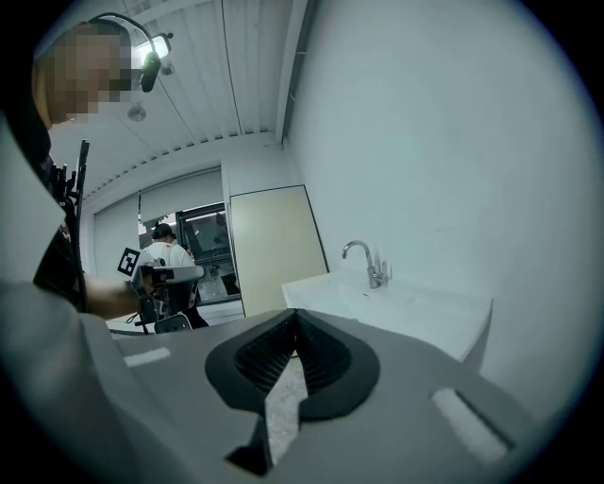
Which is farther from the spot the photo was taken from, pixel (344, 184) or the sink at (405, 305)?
pixel (344, 184)

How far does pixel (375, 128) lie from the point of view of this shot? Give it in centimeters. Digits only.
51.3

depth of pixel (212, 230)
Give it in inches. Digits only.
82.8

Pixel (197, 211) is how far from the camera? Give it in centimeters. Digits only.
203.6

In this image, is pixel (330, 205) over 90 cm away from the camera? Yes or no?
Yes.

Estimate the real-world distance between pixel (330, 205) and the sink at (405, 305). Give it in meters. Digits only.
0.901

